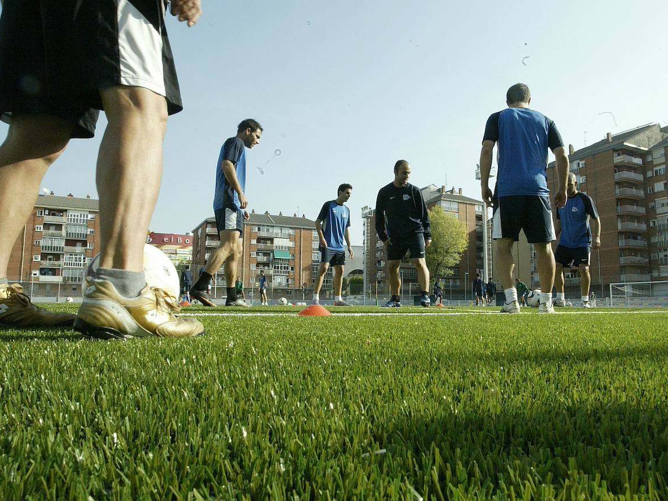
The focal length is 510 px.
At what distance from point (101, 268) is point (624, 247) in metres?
76.0

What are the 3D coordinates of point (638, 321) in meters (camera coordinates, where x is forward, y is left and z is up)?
(4.65, -2.84, -0.66)

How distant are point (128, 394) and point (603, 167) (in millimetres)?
79450

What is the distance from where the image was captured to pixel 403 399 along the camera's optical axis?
1154 mm

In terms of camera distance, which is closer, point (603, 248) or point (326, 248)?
point (326, 248)

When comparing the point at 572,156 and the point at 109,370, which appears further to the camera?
the point at 572,156

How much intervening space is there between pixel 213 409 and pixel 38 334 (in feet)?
6.46

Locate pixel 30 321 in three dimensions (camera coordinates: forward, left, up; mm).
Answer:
(2963, 1714, -402)

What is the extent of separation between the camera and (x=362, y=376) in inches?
57.3

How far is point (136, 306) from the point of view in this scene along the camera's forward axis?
2378mm

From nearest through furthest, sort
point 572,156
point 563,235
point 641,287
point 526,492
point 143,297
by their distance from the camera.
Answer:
1. point 526,492
2. point 143,297
3. point 563,235
4. point 641,287
5. point 572,156

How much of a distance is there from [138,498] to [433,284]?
7772 centimetres

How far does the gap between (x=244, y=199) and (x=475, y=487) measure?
8210 mm

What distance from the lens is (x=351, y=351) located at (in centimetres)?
205

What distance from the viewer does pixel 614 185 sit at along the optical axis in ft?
225

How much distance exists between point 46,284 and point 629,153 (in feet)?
289

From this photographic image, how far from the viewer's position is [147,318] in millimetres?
2415

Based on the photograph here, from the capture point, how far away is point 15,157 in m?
2.78

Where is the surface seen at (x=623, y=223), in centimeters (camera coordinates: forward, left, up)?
(6776, -3915, 368)

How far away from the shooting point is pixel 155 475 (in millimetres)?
693

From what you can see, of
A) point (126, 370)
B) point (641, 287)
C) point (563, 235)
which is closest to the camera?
point (126, 370)

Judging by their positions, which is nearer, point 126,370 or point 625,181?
point 126,370

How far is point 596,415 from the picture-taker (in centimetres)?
99
